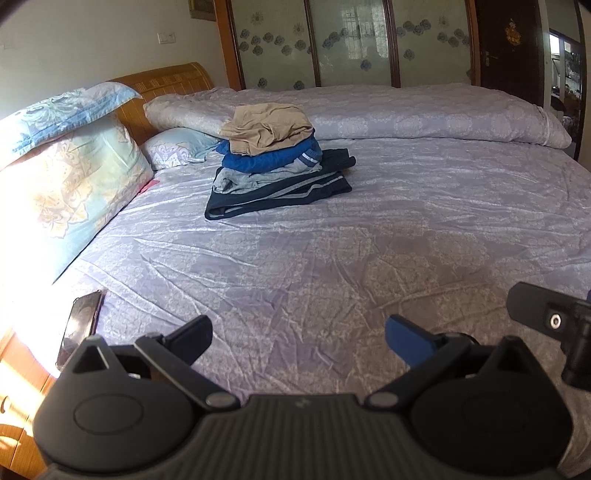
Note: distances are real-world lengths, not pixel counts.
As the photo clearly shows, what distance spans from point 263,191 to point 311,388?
0.409m

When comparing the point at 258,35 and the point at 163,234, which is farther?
the point at 258,35

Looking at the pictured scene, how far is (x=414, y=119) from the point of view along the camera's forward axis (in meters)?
0.814

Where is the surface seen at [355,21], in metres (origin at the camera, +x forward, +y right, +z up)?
(1.557, 0.412, 1.828)

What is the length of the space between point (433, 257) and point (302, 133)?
1.156ft

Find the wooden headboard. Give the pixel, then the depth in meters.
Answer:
(166, 79), 1.229 meters

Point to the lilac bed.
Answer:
[332, 266]

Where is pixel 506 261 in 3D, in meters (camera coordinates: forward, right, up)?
(0.349, 0.322, -0.011)

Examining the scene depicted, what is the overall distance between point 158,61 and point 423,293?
183.5 centimetres

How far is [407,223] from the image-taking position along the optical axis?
0.462m

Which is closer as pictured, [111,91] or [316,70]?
[111,91]

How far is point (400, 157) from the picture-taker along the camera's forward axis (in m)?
0.716

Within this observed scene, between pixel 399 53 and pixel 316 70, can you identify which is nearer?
pixel 399 53

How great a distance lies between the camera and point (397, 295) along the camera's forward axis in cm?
33.9

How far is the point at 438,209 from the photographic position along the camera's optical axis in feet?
1.603

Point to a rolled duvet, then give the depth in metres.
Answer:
[406, 111], 0.849 metres

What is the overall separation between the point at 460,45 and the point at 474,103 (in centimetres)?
126.3

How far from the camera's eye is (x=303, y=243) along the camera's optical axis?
0.459 m

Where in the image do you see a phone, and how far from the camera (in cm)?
[79,325], 33.9 cm

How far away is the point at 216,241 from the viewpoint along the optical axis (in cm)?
49.8

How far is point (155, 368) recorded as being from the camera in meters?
0.069
